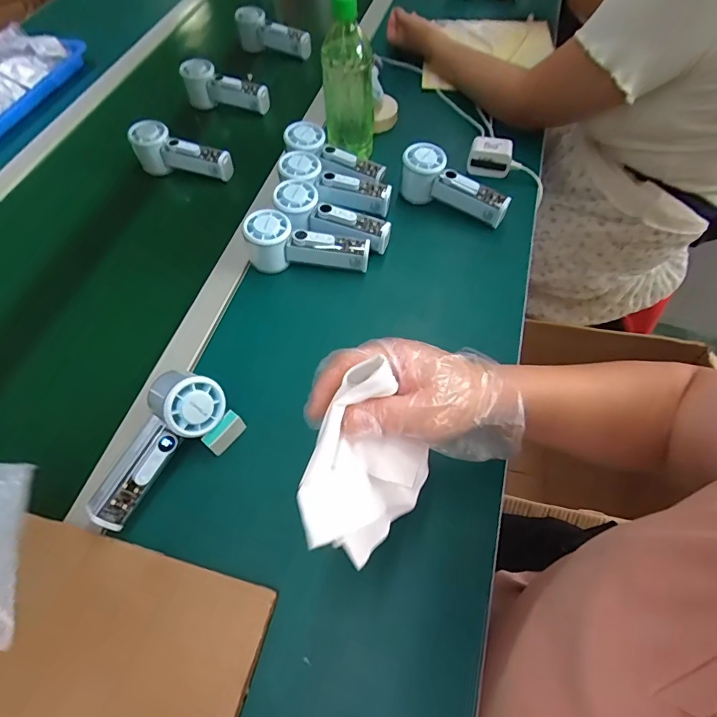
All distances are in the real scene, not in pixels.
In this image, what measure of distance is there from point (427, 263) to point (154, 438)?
1.516 ft

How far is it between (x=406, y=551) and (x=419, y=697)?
0.345 feet

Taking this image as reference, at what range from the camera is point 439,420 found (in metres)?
0.282

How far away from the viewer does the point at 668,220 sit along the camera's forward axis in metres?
0.702

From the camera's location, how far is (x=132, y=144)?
0.652 m

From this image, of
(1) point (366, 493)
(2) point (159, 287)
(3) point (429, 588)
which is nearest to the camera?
(1) point (366, 493)

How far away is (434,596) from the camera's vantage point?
38.0 centimetres

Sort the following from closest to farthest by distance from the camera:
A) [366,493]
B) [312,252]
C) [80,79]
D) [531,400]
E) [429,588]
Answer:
[366,493] < [531,400] < [429,588] < [312,252] < [80,79]

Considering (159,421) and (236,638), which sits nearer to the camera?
(236,638)

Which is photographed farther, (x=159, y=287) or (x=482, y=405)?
(x=159, y=287)

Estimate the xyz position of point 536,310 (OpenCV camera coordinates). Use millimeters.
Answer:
(395, -107, 978)

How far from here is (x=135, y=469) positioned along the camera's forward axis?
39.7 centimetres

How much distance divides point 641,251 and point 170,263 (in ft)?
2.574

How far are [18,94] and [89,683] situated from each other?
3.099 ft

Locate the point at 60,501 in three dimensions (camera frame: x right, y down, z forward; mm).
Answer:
(-361, 173, 535)

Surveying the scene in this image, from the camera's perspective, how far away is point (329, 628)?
0.364m

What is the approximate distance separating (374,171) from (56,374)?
1.612 ft

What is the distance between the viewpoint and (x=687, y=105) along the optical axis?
546 millimetres

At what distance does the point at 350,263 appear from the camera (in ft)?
1.759

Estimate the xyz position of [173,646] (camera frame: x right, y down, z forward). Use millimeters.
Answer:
(-143, 221, 339)

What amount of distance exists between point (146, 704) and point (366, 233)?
0.491 m

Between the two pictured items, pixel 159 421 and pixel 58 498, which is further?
pixel 58 498

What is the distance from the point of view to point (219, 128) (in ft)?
2.602
